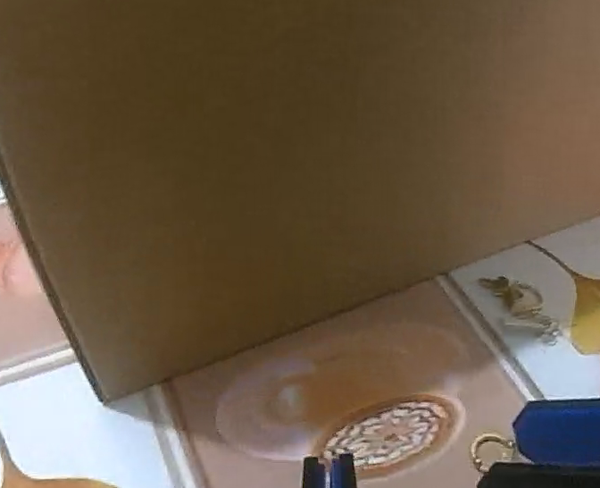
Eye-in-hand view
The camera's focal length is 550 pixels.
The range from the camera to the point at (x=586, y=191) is 18.8 cm.
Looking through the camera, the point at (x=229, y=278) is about 13.1 cm away.
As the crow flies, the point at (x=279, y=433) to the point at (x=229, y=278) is 4.1 cm.
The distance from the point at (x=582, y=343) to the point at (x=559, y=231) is 5.6 cm.
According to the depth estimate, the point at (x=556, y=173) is 16.8 cm from the camera.
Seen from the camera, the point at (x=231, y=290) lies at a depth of 13.4 cm.
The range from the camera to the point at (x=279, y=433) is 13.3 cm.
